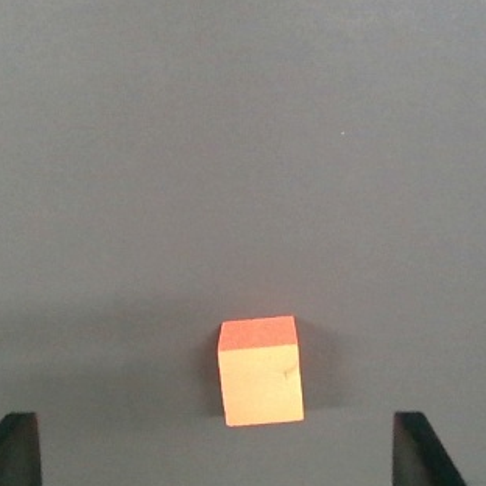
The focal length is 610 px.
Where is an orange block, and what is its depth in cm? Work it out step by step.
Position in the image: (259, 349)
Endpoints: (255, 320), (264, 423)
Size in pixels = sqrt((264 - 255)^2 + (423 - 320)^2) = 103 px
Actual size ≈ 8.1 cm
Distance = focal length * actual size / size in pixels = 610 * 8.1 / 103 = 48.0 cm
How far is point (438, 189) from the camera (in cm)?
48.5
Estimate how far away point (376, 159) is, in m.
0.48
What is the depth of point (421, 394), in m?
0.52
